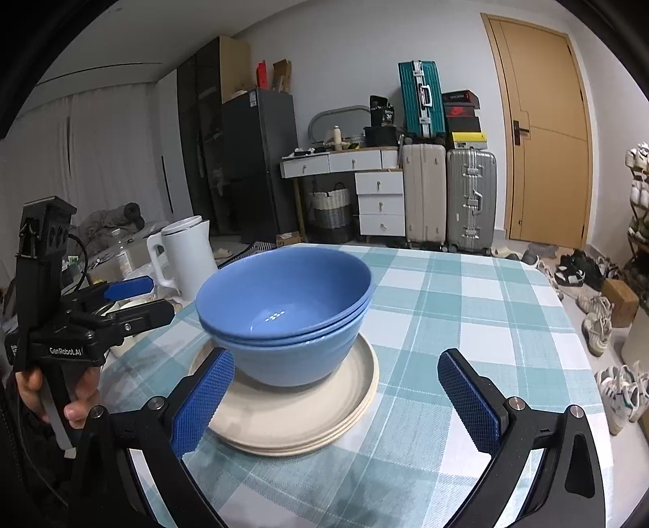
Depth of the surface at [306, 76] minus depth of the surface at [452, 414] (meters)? By about 1.57 meters.
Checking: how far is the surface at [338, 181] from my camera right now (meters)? The surface at [338, 181] sits about 2.19 meters away.
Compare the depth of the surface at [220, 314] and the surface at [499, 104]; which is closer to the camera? The surface at [220, 314] is nearer the lens.
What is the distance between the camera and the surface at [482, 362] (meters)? It's about 0.25 meters away.
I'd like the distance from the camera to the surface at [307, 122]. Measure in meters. Looks like 2.02 meters.
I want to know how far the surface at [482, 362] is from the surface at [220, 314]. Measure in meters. I get 0.30 meters.
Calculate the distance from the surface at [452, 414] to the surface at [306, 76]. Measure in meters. Somewhere around 2.63 meters.
